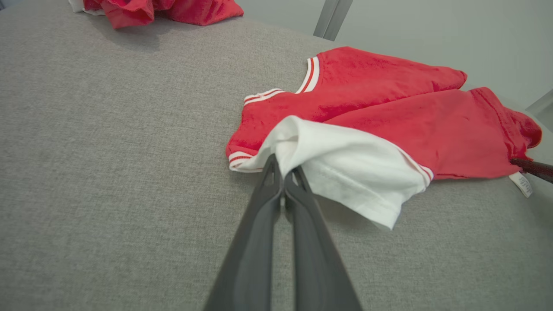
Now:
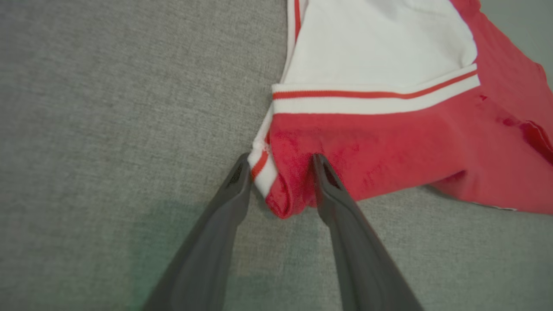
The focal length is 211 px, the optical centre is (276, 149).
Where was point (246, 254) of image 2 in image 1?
[218, 199]
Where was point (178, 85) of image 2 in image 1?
[177, 118]
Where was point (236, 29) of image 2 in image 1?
[208, 91]
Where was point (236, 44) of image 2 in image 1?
[209, 97]
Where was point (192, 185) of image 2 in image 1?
[185, 163]
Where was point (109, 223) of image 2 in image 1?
[139, 183]
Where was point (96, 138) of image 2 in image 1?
[135, 143]
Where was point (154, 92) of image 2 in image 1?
[164, 122]
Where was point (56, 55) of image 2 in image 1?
[116, 110]
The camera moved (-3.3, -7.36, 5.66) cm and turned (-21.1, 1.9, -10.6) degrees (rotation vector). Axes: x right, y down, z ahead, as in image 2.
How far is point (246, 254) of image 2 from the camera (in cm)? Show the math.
Same point in image 1: (218, 199)
Lens distortion: small
With the camera's turn undone = (218, 199) rotated by (21.1, -1.9, 10.6) degrees = (210, 109)
Disparity in y = 109 - 254 = -145 px
Pixels from centre = 109 - 149 = -40 px
Depth = (focal length * move down - pixels from centre * move ahead) / disparity = (211 * (-7.36) - (-40) * 5.66) / (-145) = (-1552.96 - (-226.4)) / (-145) = -1326.56 / (-145) = 9.1 cm
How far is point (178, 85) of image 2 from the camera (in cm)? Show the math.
Same point in image 1: (177, 118)
Lens distortion: small
With the camera's turn undone = (177, 118) rotated by (21.1, -1.9, 10.6) degrees = (169, 6)
Disparity in y = 6 - 85 = -79 px
Pixels from centre = 6 - 149 = -143 px
Depth = (focal length * move down - pixels from centre * move ahead) / disparity = (211 * (-7.36) - (-143) * 5.66) / (-79) = (-1552.96 - (-809.38)) / (-79) = -743.58 / (-79) = 9.4 cm
